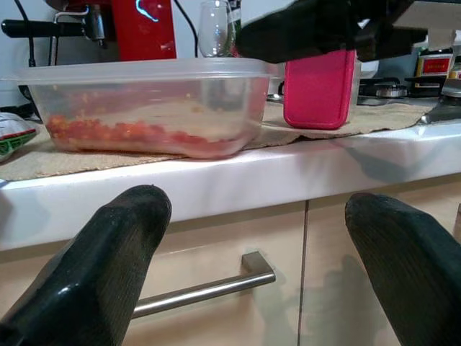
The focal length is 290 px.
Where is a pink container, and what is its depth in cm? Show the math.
Position in the image: (314, 95)
Edge pixels: (285, 87), (352, 90)
Apparent span = sqrt((352 - 285)**2 + (90 - 87)**2) = 67 px
Actual span ~ 6.5 cm
Distance from the camera = focal length * actual span / apparent span = 290 * 6.5 / 67 = 28.1 cm
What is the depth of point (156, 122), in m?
0.177
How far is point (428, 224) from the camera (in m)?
0.069
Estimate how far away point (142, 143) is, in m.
0.189
